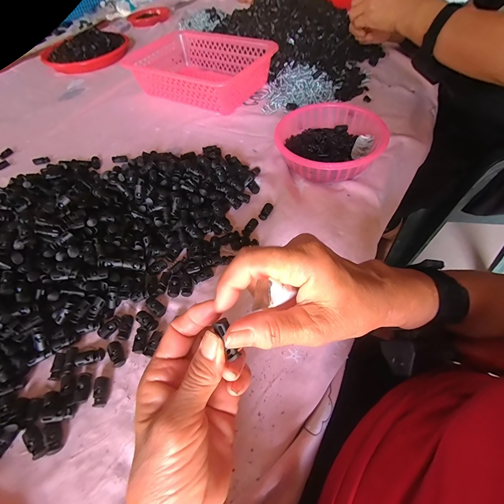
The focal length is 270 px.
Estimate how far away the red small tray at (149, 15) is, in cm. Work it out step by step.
Opposite edges: (129, 22), (170, 11)
True size ≈ 15.4 cm
Size in the image = sqrt((170 - 129)^2 + (22 - 11)^2) = 42 px
Distance from the camera = focal length * true size / size in the image = 270 * 15.4 / 42 = 99.0 cm
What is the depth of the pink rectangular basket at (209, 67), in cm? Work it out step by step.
Opposite edges: (122, 61), (267, 80)
True size ≈ 33.7 cm
Size in the image = sqrt((267 - 122)^2 + (80 - 61)^2) = 146 px
Distance from the camera = focal length * true size / size in the image = 270 * 33.7 / 146 = 62.3 cm
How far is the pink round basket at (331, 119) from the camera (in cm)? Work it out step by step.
Opposite edges: (274, 141), (389, 141)
True size ≈ 19.1 cm
Size in the image = 389 - 274 = 115 px
Distance from the camera = focal length * true size / size in the image = 270 * 19.1 / 115 = 44.8 cm
